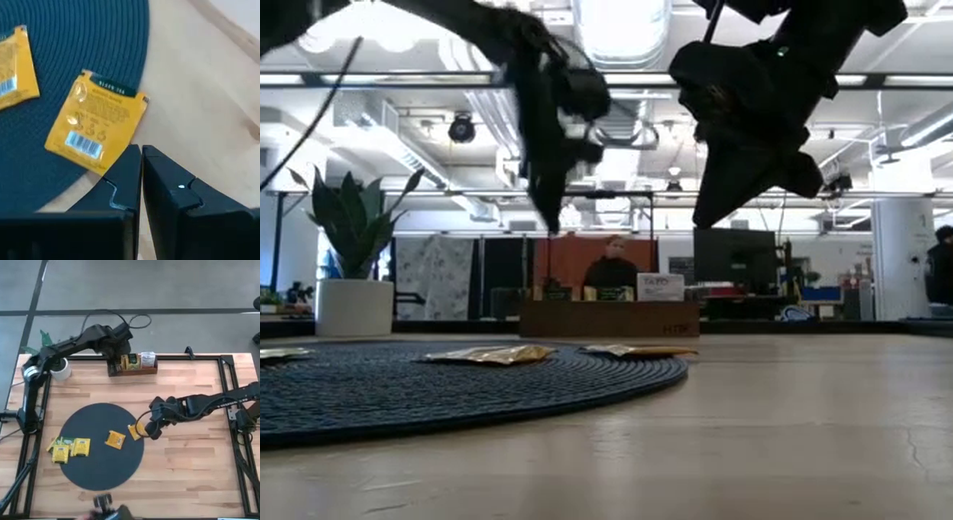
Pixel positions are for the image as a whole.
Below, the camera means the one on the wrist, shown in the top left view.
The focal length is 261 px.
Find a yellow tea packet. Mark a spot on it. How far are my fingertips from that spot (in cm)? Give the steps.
Where the fingertips would meet: pixel (145, 158), depth ~ 10.9 cm
Yellow tea packet: pixel (96, 119), depth ~ 21.4 cm
Ahead = object depth - fingertip depth = 21.4 - 10.9 = 10.5 cm
Right of the fingertips ~ -3.0 cm
Down from the fingertips ~ -1.4 cm
Distance = sqrt(ahead**2 + right**2 + down**2) = sqrt(10.5**2 + (-3.0)**2 + (-1.4)**2) = 11.0 cm
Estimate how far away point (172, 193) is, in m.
0.068
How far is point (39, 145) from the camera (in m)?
0.225
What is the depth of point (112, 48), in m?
0.231
